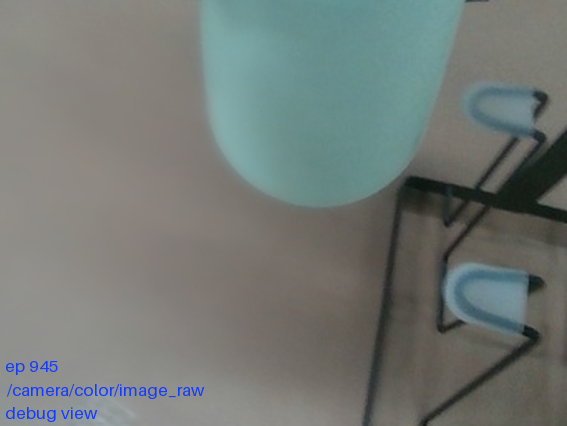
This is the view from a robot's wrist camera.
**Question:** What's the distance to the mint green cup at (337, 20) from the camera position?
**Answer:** 5.0 inches

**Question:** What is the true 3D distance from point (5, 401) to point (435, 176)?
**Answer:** 10.3 inches

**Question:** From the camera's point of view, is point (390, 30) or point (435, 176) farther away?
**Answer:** point (435, 176)

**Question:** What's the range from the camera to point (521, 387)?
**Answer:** 13.3 inches

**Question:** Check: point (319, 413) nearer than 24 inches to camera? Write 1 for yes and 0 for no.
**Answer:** 1

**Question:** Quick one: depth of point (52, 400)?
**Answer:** 12.5 inches

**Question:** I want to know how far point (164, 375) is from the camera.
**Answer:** 12.8 inches

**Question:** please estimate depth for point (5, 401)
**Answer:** 12.4 inches

